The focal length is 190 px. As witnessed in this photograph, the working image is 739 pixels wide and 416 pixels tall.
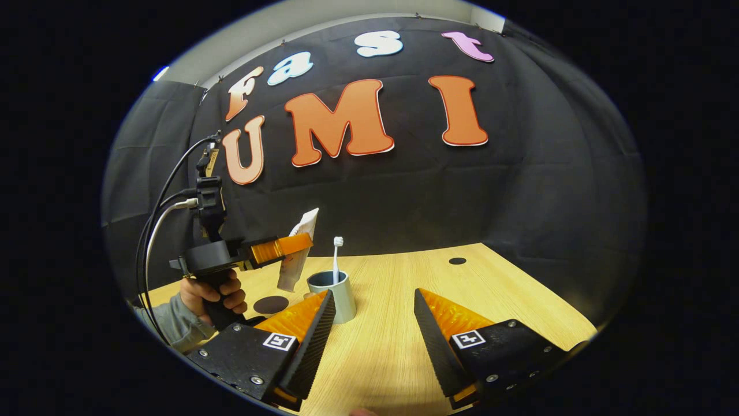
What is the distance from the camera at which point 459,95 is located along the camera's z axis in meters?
0.445

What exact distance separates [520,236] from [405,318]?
23.01 inches

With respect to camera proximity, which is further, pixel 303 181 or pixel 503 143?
pixel 303 181

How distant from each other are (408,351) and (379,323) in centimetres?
8.9

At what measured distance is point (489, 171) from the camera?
514 millimetres

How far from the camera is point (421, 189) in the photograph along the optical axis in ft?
1.926

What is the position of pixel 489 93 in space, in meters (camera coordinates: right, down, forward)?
(0.417, -0.479, 0.415)

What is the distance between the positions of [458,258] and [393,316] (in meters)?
0.313

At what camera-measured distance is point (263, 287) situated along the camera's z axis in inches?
17.45

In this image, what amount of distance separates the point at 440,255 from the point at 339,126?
1.944 feet

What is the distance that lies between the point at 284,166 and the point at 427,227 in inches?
23.60

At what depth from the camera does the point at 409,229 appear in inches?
25.09

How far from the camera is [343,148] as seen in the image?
1.935 ft

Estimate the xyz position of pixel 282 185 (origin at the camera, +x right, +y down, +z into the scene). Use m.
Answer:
(-0.358, -0.126, 0.678)

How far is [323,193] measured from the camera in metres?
0.655

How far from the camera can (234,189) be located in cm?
73.4

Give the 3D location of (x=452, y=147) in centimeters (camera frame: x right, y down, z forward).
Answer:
(26.1, -23.9, 52.0)

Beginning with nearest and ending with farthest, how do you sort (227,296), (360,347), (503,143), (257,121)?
(227,296) < (360,347) < (503,143) < (257,121)

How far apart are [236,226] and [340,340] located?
0.899 meters

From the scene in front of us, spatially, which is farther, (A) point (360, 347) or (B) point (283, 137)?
(B) point (283, 137)

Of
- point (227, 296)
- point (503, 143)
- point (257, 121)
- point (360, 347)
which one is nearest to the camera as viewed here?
point (227, 296)

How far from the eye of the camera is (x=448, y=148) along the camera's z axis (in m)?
0.524

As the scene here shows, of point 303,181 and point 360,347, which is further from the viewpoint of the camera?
point 303,181
